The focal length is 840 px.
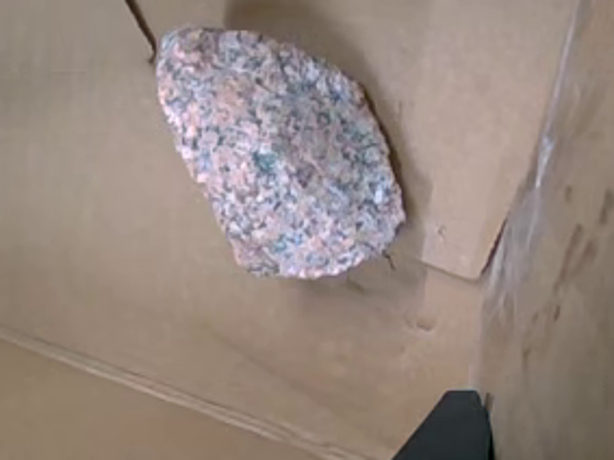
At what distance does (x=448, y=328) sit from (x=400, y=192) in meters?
0.041

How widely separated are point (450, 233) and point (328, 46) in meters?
0.056

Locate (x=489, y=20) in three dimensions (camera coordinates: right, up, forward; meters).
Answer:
(0.044, 0.050, 0.200)

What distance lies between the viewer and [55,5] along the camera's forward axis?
0.236 m

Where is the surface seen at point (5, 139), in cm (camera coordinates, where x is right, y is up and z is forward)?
(-8.5, 2.5, 25.4)

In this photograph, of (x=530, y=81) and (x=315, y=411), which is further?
(x=315, y=411)

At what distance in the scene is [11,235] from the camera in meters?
0.262

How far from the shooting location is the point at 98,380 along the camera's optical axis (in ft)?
0.853

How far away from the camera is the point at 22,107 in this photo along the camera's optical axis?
24.9 cm

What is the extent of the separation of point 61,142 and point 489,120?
0.394 feet

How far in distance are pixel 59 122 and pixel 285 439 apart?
110mm

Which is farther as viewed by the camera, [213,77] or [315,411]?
[315,411]

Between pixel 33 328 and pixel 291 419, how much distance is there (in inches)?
3.38

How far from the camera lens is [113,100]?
0.780 ft

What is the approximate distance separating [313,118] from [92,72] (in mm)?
72

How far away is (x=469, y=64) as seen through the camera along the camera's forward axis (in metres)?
0.204

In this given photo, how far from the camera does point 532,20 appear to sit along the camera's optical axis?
19.5 centimetres

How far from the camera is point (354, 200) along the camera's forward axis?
7.89 inches

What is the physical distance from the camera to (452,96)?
0.680 ft

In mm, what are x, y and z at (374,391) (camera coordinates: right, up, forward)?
(19, -45, 231)
